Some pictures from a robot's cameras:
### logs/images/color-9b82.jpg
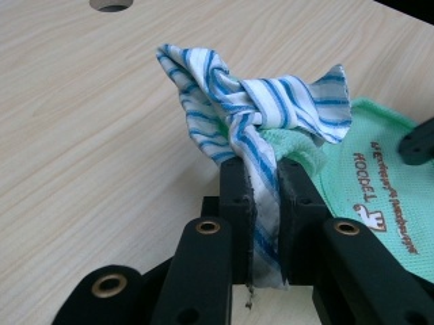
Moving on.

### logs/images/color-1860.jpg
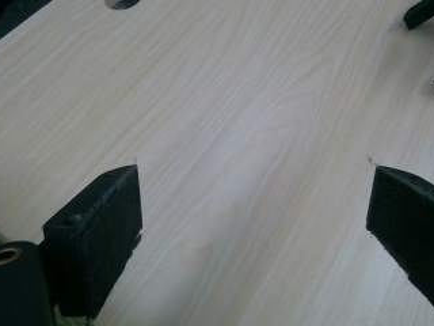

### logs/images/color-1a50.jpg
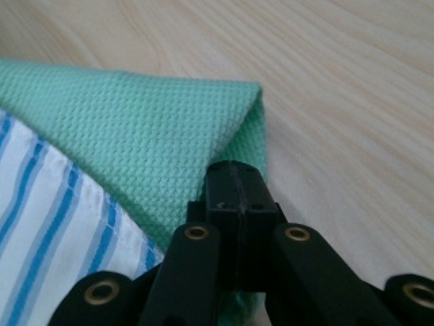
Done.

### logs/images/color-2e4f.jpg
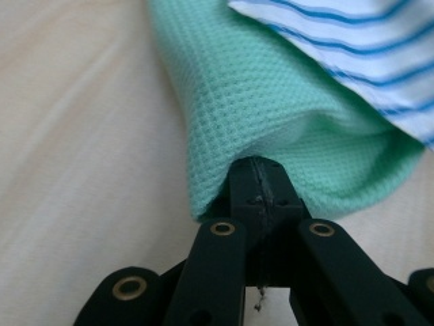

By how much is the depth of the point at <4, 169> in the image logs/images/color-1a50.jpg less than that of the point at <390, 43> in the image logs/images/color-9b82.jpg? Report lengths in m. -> 0.255
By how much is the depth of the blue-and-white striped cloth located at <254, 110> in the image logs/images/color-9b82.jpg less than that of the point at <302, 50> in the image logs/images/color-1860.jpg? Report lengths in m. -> 0.213
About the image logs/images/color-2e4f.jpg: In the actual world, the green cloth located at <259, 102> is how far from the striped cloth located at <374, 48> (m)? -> 0.079
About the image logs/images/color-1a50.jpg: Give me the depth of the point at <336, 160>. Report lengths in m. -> 0.127
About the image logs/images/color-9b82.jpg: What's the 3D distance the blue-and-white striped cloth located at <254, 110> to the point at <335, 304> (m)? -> 0.073
